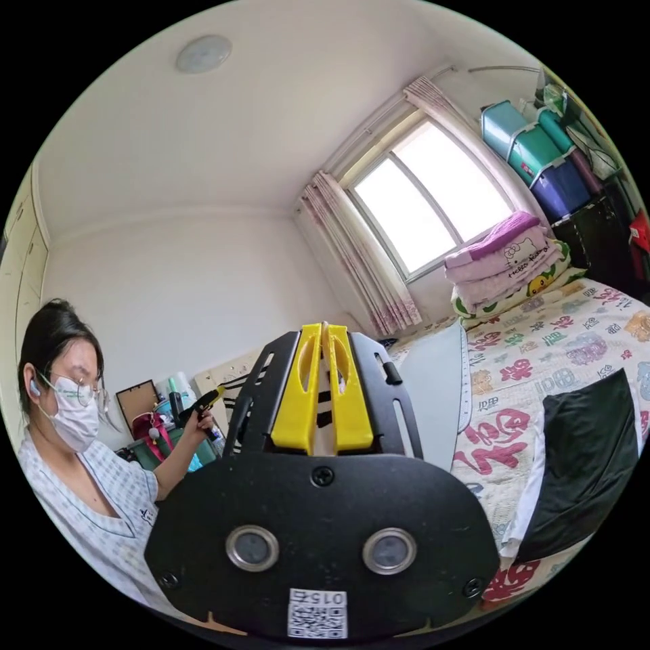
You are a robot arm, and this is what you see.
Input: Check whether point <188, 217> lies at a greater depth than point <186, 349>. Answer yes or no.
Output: Yes
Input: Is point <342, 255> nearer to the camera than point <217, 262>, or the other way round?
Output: Point <217, 262>
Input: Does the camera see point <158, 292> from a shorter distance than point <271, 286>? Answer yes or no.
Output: Yes
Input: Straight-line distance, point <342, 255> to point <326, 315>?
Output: 1.03 m
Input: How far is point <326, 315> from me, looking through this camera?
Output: 3.21 m
